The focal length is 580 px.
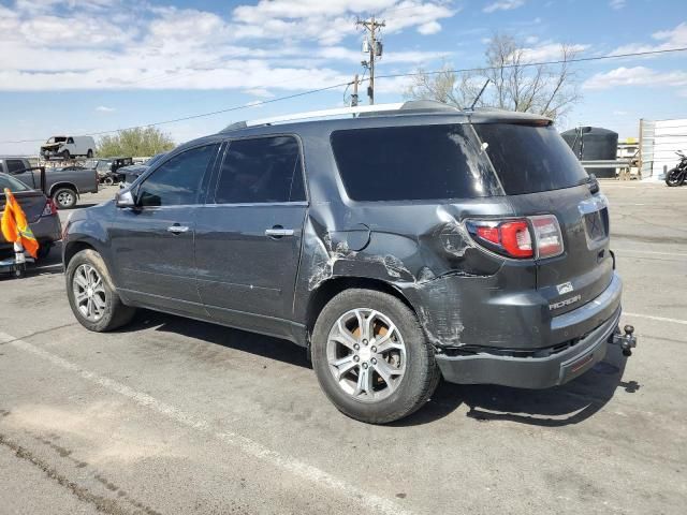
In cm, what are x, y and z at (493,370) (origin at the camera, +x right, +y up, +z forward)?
(80, -61, 311)

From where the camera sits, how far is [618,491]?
9.09 feet

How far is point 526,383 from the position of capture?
307 cm

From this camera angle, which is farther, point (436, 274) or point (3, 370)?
point (3, 370)

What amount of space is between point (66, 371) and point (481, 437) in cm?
321

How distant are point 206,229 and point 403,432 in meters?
2.05

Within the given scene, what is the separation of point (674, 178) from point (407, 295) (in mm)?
24054

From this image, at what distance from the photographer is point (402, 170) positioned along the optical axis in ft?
11.2

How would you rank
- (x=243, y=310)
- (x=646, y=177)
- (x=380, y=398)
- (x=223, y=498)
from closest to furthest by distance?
1. (x=223, y=498)
2. (x=380, y=398)
3. (x=243, y=310)
4. (x=646, y=177)

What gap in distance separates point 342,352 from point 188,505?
1.29m

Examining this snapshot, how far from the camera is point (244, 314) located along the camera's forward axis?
13.7ft

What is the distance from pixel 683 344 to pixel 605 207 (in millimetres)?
1739

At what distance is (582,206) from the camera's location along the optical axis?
11.3ft

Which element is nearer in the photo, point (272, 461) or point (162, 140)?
point (272, 461)

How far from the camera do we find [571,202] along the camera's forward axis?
132 inches

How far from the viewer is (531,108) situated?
46.2m

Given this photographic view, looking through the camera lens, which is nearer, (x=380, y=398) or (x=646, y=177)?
(x=380, y=398)

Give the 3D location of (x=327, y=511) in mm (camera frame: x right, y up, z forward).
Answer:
(-72, -1180, 2701)

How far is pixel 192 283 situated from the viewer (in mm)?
4473

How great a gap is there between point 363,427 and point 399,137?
1.76m

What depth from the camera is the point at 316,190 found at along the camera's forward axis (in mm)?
3719

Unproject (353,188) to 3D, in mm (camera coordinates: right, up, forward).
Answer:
(62, 424, 3557)

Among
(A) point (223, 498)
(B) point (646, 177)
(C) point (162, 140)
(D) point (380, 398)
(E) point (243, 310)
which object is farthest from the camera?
(C) point (162, 140)
